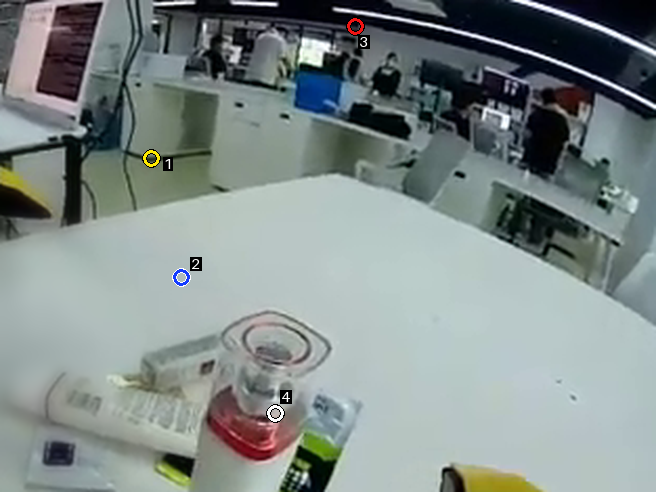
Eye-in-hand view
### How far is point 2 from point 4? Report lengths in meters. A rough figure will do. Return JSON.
{"value_m": 0.4}

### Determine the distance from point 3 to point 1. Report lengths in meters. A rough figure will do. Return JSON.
{"value_m": 3.5}

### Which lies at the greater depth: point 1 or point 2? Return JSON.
{"value": "point 1"}

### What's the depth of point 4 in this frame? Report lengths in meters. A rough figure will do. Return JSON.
{"value_m": 0.2}

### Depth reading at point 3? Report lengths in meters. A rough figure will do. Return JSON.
{"value_m": 5.5}

